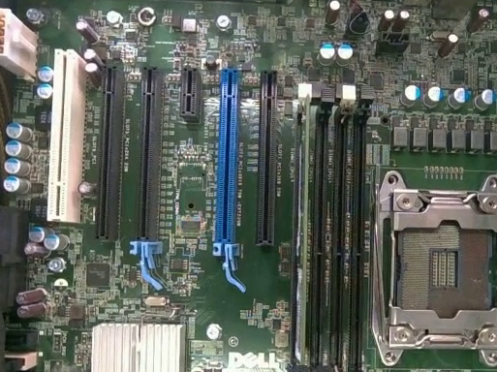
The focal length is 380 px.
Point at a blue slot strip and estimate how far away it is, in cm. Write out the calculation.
Pixel: (225, 240)
Endpoints: (224, 69), (229, 282)
Size in pixels = √((229 - 224)² + (282 - 69)²) = 213 px
Actual size ≈ 10.9 cm
Distance = focal length × actual size / size in pixels = 380 × 10.9 / 213 = 19.4 cm
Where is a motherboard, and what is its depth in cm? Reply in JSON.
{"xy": [352, 187], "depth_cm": 20.3}
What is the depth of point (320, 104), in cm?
18.9
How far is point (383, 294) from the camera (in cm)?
20.0
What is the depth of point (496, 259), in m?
0.204
